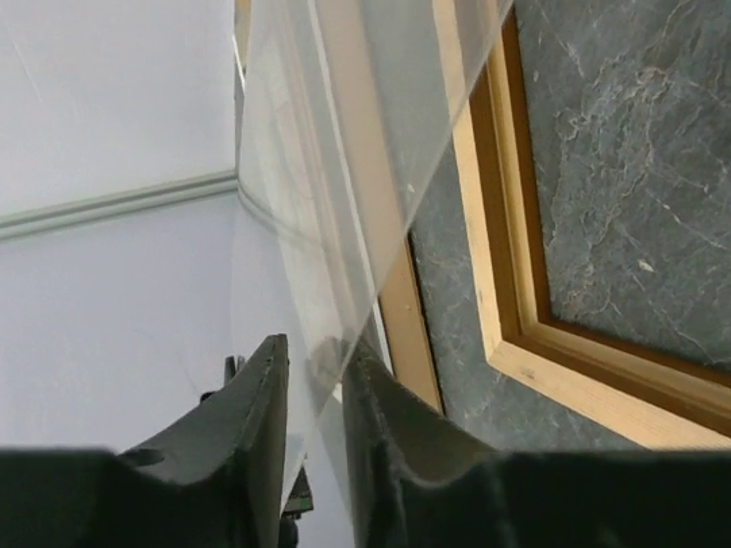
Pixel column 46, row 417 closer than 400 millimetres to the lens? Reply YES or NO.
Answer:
NO
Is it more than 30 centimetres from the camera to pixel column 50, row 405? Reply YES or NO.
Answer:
YES
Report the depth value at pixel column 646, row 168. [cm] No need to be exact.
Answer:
approx. 17 centimetres
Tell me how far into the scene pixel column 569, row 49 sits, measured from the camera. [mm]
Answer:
approx. 189 millimetres
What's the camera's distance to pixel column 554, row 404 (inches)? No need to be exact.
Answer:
approx. 10 inches
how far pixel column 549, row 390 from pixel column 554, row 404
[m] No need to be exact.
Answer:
approx. 0.04 metres
